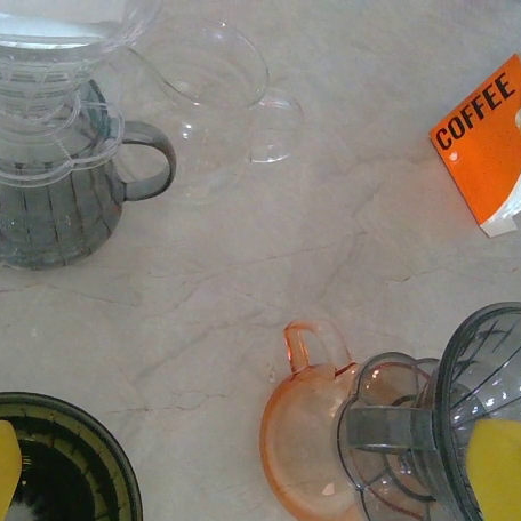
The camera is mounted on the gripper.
**Suppose a toss meant for the dark round vessel seen at <63, 503> hit the dripper seen at <520, 389> instead. Did it go wide to the right or left of the target, as seen by the camera?**
right

**For a vector drawn from the dark round vessel seen at <63, 503> to the dripper seen at <520, 389> in image coordinates, does its horizontal component point right or left?**
right

